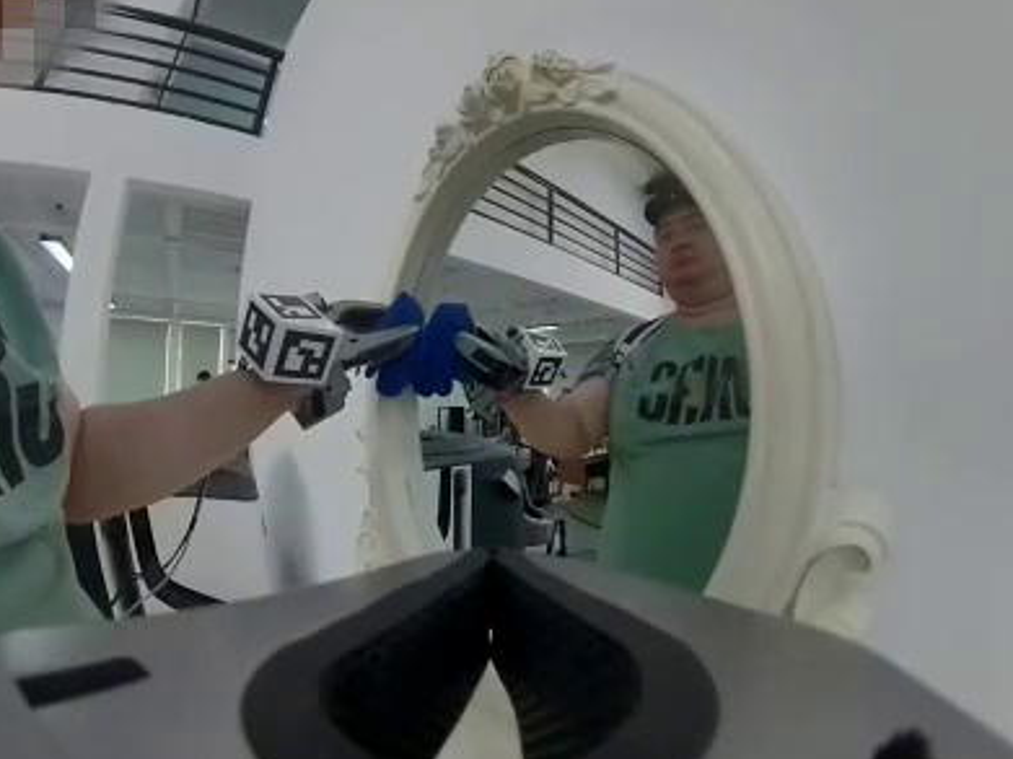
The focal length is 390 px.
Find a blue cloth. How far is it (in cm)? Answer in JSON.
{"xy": [428, 366], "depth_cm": 50.6}
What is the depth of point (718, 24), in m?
0.23
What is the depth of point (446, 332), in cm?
49.8
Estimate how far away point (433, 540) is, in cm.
51.2
